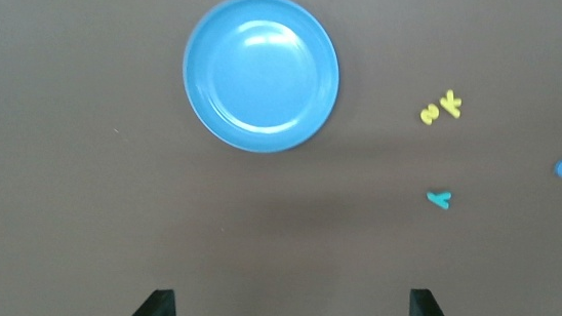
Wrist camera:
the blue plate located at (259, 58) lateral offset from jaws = 0.068 m to the left
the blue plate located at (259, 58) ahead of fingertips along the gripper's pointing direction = 0.369 m
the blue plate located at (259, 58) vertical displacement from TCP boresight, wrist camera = 0.147 m up
